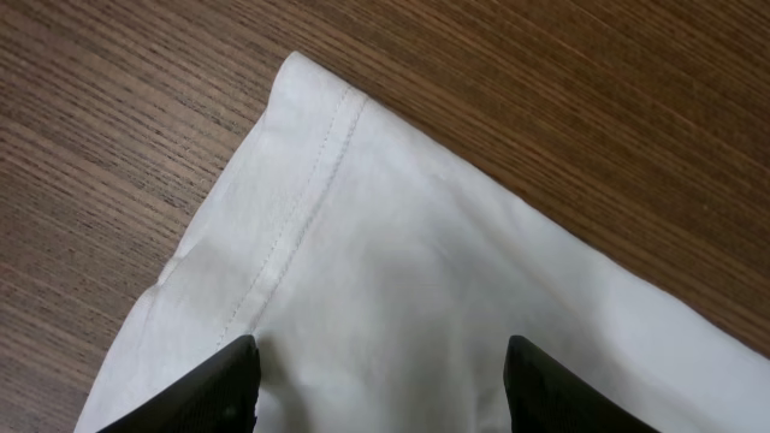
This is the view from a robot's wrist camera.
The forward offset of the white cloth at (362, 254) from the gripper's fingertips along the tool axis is 1.1 in.
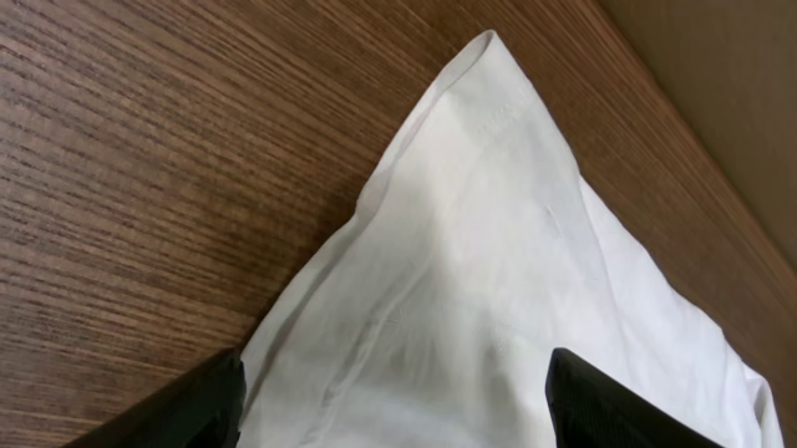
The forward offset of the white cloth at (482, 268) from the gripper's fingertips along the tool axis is 2.3 in.
